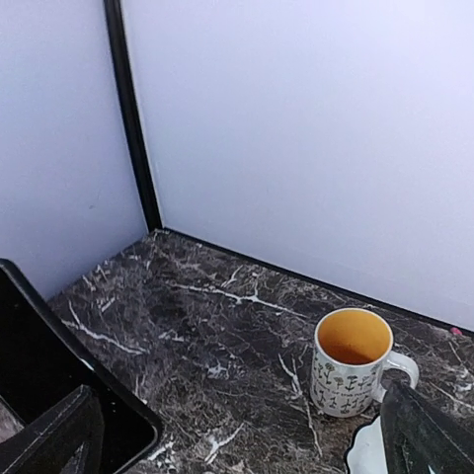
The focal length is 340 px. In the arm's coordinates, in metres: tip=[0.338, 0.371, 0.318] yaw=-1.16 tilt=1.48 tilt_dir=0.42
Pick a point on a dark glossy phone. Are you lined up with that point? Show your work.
Dark glossy phone: pixel (29, 390)
Spot straight below the gripper: below the image
Gap right in the image ≈ -0.136 m
Gap up in the image ≈ 0.038 m
Image right, in the arm's axes = (cos(yaw), sin(yaw)) = (cos(-1.16), sin(-1.16)) = (0.399, -0.917)
Image up, in the arm's axes = (-sin(yaw), cos(yaw)) = (0.917, 0.399)
Move = gap right * image right + gap up * image up = -0.136 * (0.399, -0.917) + 0.038 * (0.917, 0.399) = (-0.019, 0.140) m
Target = tip + move = (0.338, 0.371) + (-0.019, 0.140) = (0.319, 0.511) m
Length of the move = sqrt((-0.019)^2 + 0.140^2) = 0.141 m
Lined up (within 0.02 m)? 0.141 >= 0.02, so no
